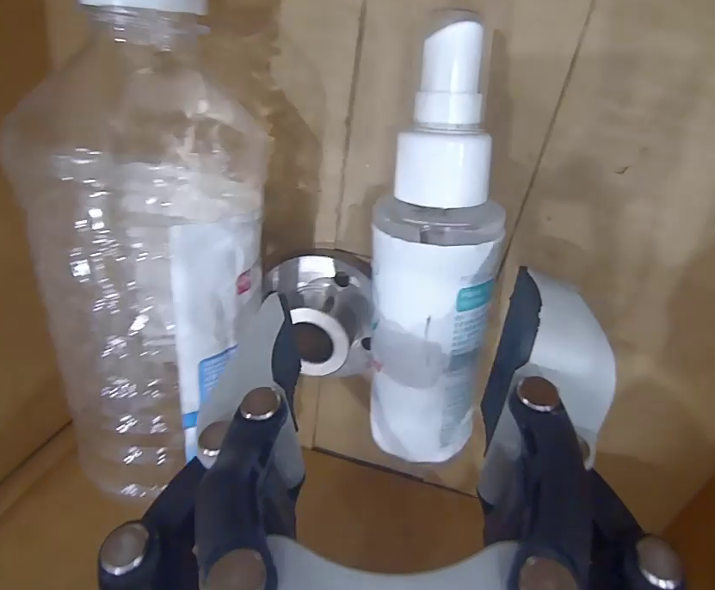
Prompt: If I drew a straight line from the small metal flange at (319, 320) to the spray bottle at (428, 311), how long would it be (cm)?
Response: 4.3 centimeters.

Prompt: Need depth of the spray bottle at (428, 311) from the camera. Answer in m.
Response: 0.115 meters.

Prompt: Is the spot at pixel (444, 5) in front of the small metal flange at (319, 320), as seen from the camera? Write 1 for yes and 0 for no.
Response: 1

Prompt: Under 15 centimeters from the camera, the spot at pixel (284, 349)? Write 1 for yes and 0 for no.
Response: 1

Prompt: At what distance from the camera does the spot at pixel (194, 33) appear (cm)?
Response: 11.4 centimeters.

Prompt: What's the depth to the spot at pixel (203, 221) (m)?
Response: 0.116 meters.

